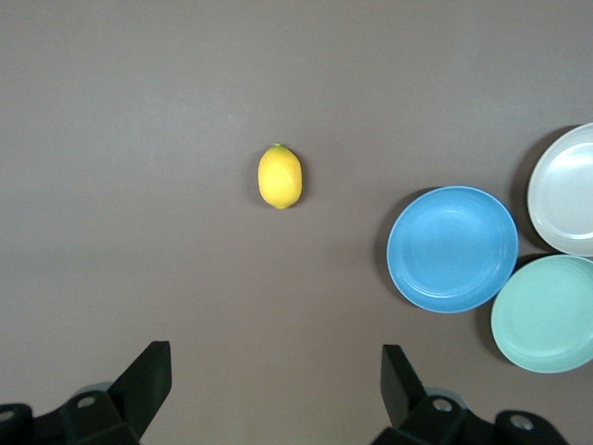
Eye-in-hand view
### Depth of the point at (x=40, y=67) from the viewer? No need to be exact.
~21 in.

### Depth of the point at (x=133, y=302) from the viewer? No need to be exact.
~23 in.

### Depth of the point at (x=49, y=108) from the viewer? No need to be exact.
~21 in.

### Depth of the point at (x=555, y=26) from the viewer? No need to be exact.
~20 in.

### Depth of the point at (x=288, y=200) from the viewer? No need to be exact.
~20 in.

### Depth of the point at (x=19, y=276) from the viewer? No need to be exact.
~23 in.

